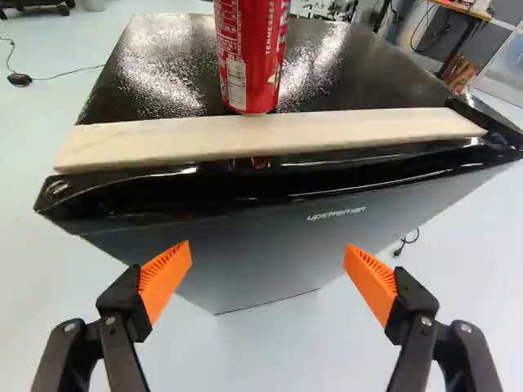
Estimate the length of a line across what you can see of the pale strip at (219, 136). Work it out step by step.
Physical size ≈ 42.9 cm
Opposite edges: (60, 150), (460, 116)
Size in the image = √((460 - 60)² + (150 - 116)²) = 401 px
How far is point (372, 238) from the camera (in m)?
0.338
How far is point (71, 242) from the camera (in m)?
0.863
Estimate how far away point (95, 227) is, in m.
0.152
